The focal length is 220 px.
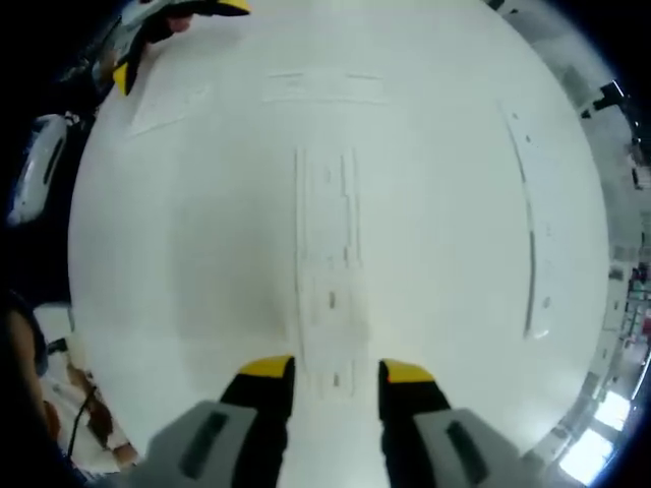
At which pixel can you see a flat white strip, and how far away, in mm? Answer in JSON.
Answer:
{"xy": [328, 259], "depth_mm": 132}

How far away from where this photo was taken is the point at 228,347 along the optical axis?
128 millimetres

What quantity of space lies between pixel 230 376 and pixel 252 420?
10.0 cm

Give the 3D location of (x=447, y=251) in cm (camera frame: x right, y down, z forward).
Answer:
(8.3, -0.6, 14.0)

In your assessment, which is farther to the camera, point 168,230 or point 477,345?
point 477,345

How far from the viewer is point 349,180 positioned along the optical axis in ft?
0.433

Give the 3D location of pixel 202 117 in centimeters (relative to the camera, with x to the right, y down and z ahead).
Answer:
(-10.4, -11.4, 12.0)

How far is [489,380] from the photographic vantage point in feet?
0.501

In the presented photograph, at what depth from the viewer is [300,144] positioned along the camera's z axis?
0.128 m

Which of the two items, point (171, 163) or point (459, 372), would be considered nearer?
point (171, 163)

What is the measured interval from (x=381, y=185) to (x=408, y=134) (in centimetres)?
5.1

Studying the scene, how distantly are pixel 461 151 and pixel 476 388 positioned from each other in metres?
0.225

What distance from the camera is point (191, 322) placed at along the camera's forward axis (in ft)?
0.411

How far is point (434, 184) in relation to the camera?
0.453ft

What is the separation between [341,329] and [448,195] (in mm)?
124

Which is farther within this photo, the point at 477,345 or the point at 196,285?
the point at 477,345

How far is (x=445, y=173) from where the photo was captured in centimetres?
13.9

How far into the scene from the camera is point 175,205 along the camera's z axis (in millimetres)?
121
